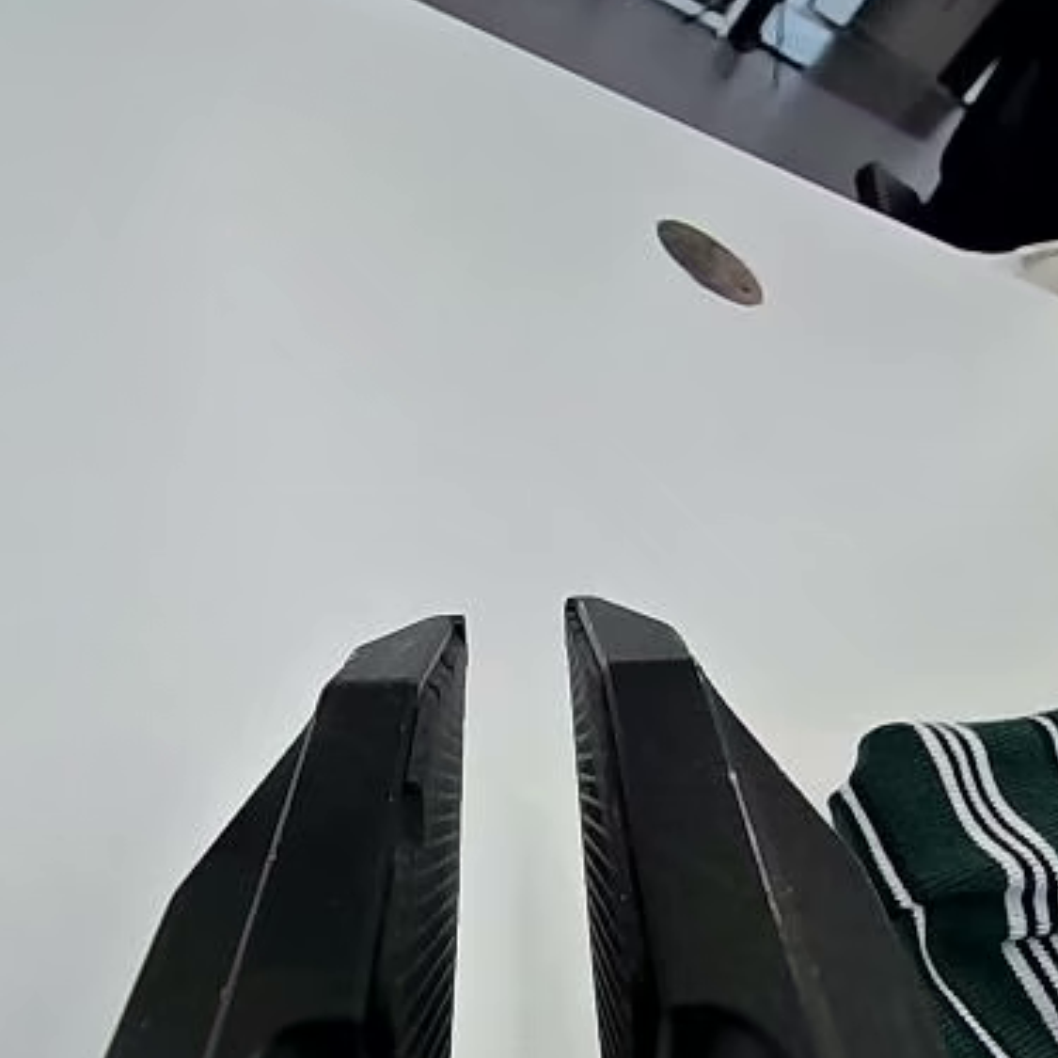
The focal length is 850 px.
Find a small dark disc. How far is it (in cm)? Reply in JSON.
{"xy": [712, 263], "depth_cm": 40.1}
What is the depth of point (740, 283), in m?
0.402
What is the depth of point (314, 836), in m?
0.063
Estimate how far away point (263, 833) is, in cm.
6.4
